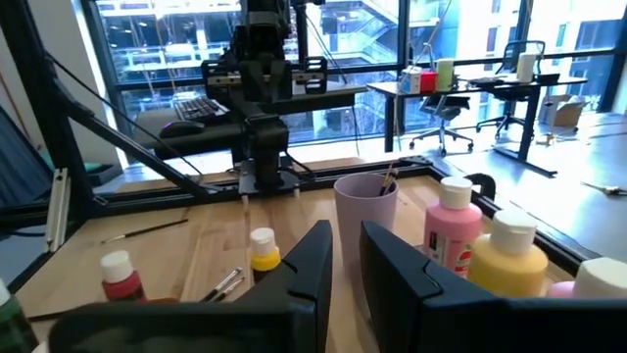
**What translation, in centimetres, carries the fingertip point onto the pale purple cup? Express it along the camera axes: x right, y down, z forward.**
(3.4, 1.2, 24.0)

